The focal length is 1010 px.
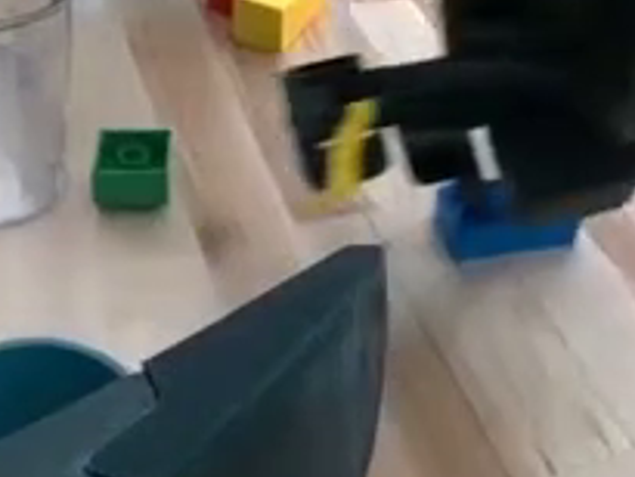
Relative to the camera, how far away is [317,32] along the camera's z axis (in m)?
0.610

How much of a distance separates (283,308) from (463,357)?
34.3 cm

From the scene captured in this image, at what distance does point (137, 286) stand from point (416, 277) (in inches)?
4.62

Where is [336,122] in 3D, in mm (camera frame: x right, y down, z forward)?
(8, -43, 377)

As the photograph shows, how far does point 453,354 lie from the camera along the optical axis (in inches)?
16.78

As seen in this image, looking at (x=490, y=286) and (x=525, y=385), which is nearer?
(x=525, y=385)

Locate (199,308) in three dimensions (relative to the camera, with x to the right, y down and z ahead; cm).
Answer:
(-4.6, 2.8, 44.5)

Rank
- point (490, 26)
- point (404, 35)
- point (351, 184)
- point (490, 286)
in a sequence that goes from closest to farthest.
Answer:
point (490, 26) → point (351, 184) → point (490, 286) → point (404, 35)

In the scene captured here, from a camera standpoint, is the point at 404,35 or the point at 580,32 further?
the point at 404,35

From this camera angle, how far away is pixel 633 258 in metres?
0.470

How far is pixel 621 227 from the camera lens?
1.597ft

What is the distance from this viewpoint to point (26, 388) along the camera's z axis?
332 mm

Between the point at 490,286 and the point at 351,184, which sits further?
the point at 490,286

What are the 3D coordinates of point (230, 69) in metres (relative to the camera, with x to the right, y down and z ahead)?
(-0.046, -0.094, 0.575)

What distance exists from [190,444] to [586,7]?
233 millimetres

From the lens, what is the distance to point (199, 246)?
47.3 centimetres

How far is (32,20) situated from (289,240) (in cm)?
14.2

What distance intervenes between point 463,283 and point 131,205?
6.07 inches

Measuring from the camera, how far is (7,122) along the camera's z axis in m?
0.446

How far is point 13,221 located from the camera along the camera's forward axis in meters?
0.481

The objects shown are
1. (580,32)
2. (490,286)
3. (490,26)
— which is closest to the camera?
(580,32)

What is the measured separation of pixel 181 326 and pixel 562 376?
0.157 meters

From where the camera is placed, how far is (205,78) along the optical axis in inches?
22.41
